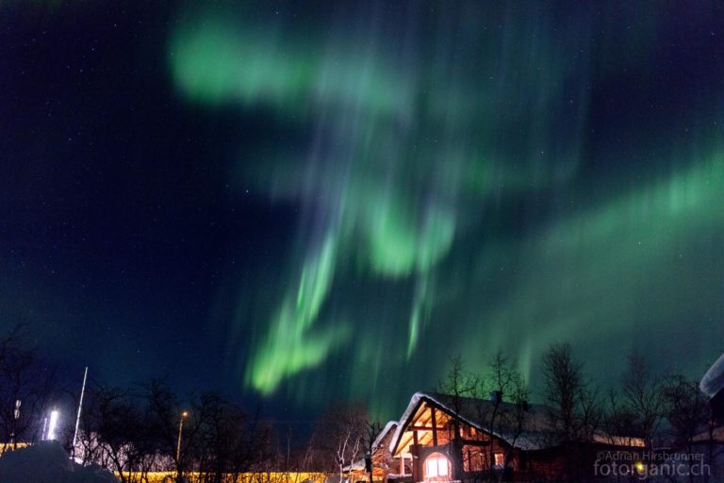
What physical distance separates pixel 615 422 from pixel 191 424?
34.1 metres

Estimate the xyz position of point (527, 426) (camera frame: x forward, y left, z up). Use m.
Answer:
(43.69, -13.26, -14.84)

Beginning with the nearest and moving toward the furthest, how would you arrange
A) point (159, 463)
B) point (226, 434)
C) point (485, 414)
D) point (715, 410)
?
1. point (715, 410)
2. point (226, 434)
3. point (485, 414)
4. point (159, 463)

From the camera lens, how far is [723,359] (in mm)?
6133

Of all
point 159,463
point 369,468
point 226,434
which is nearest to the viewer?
point 226,434

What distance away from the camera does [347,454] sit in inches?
2904

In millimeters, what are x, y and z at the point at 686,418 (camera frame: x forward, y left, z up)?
(37594, -22393, -12188)

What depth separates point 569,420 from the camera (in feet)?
131

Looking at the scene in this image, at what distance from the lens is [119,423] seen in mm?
48000

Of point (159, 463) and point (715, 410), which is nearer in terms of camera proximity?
point (715, 410)

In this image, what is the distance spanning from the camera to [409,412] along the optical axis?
45.1m

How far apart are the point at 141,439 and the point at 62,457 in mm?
21984

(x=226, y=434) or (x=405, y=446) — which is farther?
(x=405, y=446)

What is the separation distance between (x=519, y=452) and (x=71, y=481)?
28949 millimetres

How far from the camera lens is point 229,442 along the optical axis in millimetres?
39219

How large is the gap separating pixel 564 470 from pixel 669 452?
11.2 meters

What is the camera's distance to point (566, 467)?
3681 cm

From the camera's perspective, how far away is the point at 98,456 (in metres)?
45.1

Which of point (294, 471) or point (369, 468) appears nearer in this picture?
point (369, 468)

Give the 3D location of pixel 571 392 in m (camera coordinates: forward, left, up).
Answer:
(45.00, -17.31, -12.49)

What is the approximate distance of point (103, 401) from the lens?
4472 cm

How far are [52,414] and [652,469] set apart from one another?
47377 millimetres

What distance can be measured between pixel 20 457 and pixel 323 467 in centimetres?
6592
